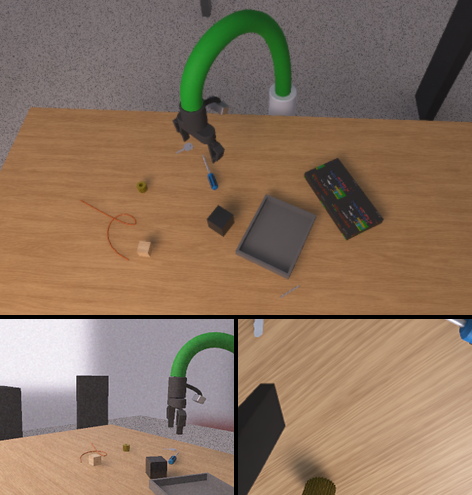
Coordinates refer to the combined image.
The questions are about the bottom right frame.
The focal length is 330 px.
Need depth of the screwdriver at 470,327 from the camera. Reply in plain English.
Approximately 18.3cm.
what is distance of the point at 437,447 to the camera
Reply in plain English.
Somewhere near 26.7cm.
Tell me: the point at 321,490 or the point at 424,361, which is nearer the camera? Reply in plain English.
Pretty sure it's the point at 424,361.
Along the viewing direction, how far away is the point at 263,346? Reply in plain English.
Approximately 23.5cm.
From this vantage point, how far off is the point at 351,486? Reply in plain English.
30.8cm or so.
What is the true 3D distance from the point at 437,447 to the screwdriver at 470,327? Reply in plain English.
I get 11.6cm.
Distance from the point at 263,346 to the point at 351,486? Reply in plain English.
Around 14.5cm, point to point.
